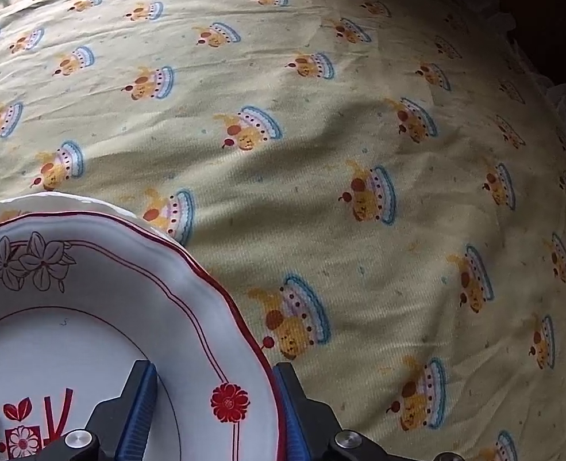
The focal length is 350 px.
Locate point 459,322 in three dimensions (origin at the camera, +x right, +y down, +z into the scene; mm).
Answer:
(103, 47, 180)

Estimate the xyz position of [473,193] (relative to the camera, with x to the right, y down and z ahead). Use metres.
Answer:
(0.134, -0.029, 0.221)

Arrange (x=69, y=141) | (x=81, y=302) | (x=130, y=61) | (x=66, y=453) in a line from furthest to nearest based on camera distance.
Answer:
(x=130, y=61) → (x=69, y=141) → (x=81, y=302) → (x=66, y=453)

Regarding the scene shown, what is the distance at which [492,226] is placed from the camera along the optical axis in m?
0.214

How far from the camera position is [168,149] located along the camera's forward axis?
0.194 metres

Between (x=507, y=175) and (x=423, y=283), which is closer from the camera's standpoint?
(x=423, y=283)

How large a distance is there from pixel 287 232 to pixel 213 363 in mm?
95

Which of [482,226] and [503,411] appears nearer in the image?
[503,411]

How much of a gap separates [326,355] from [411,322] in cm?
5.1

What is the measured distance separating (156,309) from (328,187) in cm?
12.2

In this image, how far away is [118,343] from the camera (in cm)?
11.7

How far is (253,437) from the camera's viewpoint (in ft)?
0.291

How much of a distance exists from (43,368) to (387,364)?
0.159m

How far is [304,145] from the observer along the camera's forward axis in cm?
20.7

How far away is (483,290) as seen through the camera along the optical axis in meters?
0.193

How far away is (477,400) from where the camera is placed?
0.539 feet

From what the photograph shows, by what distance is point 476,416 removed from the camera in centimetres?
16.0

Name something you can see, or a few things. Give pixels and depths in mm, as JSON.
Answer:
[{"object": "yellow tablecloth", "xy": [358, 118], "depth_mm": 225}]
